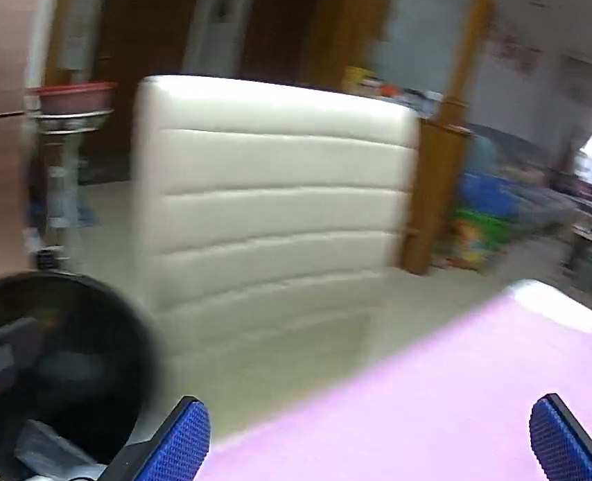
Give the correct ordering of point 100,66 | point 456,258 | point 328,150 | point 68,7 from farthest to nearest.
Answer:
point 100,66, point 456,258, point 68,7, point 328,150

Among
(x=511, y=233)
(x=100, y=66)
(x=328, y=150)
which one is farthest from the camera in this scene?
(x=100, y=66)

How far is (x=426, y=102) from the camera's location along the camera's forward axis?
2422 mm

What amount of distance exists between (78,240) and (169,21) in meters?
2.567

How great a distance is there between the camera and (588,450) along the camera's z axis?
68 millimetres

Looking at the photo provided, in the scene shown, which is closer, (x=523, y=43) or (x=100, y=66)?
(x=100, y=66)

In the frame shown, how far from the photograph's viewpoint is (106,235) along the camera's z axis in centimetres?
230.0

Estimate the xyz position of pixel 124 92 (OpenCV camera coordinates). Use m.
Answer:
(-1.657, -1.413, 3.667)

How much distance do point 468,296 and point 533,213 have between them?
1426 millimetres

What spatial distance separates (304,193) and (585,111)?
18.877ft

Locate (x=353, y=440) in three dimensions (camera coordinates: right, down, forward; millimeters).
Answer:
(35, 132, 260)

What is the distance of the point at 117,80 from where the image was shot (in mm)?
3574

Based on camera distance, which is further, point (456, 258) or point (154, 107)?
point (456, 258)

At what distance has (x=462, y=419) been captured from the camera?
11.34 inches

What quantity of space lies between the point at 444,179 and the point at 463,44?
78.0 centimetres

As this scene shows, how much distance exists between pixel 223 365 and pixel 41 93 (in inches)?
52.81

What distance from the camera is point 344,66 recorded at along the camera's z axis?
8.395 ft

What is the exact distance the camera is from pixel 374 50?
259.2cm

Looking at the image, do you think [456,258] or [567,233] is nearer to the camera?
[456,258]

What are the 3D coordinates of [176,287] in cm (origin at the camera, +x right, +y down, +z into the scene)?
(-13.3, 4.9, 45.9)

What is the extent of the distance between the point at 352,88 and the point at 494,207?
1170mm

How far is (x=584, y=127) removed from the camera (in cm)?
461.2

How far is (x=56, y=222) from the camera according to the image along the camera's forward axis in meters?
1.629
